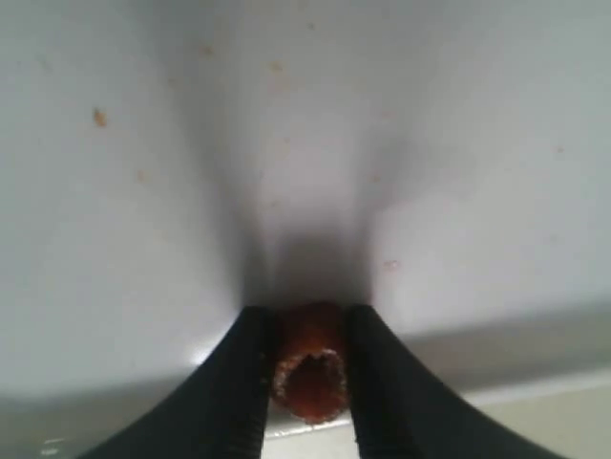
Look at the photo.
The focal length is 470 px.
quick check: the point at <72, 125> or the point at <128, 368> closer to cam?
point at <72, 125>
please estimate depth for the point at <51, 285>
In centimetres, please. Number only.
11.2
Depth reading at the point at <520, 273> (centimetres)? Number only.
11.8
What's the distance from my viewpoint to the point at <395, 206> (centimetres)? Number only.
10.8
